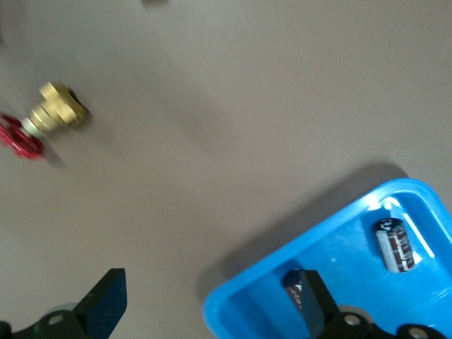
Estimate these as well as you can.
<question>quick one: does the dark brown cylindrical capacitor at <392, 236> move right or left to get to the blue tray at <249, 312>?</question>
<answer>Left</answer>
<question>Which direction in the image, down or up, should the blue tray at <249, 312> be moved toward the dark brown cylindrical capacitor at <392, 236>?</question>
<answer>Up</answer>
